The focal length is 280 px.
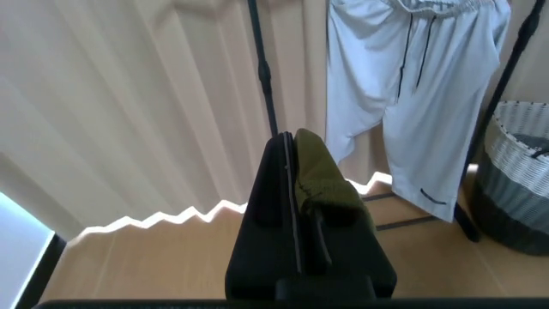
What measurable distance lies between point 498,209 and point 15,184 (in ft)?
6.457

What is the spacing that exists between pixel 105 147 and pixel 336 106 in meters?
0.903

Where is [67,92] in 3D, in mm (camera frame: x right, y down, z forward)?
(-675, -210, 932)

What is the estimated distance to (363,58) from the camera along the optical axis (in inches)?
33.01

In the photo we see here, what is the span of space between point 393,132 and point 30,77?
1.168 m

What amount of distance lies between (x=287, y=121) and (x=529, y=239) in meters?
0.996

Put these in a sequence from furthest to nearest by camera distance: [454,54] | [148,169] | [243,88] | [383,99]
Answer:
[148,169]
[243,88]
[383,99]
[454,54]

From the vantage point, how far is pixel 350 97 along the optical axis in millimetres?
945

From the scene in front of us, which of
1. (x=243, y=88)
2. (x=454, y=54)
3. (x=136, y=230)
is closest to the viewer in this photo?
(x=454, y=54)

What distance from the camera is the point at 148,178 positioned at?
4.142ft

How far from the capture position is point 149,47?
87.4cm

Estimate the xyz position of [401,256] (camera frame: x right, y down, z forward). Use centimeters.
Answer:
(54.7, 42.0, 116.6)

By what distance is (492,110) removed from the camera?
946 mm

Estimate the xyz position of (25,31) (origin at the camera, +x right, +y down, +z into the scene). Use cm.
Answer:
(-69.6, -35.3, 80.0)

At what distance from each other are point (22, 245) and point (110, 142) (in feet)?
2.500

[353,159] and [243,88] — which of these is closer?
[243,88]

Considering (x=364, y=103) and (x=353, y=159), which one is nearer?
(x=364, y=103)

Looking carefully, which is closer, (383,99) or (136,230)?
(383,99)

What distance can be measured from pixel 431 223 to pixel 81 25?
1.480 metres

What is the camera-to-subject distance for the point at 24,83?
0.904m

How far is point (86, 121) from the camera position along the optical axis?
101.7 centimetres

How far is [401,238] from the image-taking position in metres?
1.220

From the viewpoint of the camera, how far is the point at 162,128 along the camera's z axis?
105.5cm
